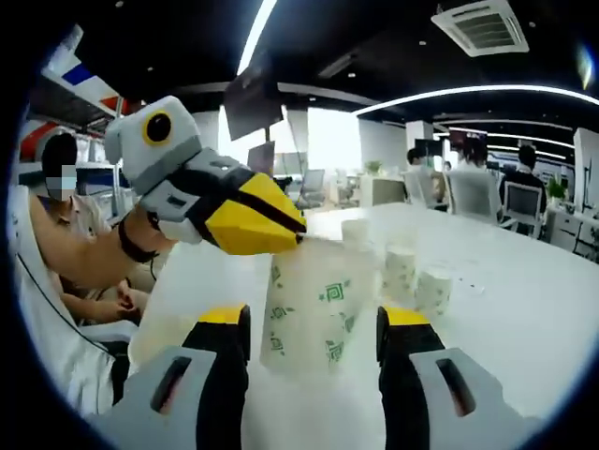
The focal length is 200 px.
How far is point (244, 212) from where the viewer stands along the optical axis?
0.114m

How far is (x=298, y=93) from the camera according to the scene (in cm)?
426.3

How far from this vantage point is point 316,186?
3.203 metres

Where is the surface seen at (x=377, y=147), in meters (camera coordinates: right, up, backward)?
(2.049, 2.176, -5.539)

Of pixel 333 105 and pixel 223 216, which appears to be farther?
pixel 333 105

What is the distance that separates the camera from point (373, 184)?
3.944 m

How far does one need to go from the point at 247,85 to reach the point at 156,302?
99.3cm

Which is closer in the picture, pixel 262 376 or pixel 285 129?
pixel 262 376

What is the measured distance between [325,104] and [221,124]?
2.857 m

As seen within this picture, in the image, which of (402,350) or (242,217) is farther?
(242,217)

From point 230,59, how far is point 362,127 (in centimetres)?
418.7

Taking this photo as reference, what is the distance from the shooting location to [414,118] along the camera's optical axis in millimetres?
5047

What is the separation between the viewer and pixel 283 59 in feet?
8.861

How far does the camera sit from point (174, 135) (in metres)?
0.125

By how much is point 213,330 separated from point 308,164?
5.280m

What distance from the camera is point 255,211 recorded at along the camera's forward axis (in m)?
0.115

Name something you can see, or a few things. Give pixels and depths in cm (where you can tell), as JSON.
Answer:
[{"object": "white table", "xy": [524, 319]}, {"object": "white paper cup", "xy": [314, 305], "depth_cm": 10.8}]

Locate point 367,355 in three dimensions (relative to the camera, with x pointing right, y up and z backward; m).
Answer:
(0.072, -0.173, -0.200)
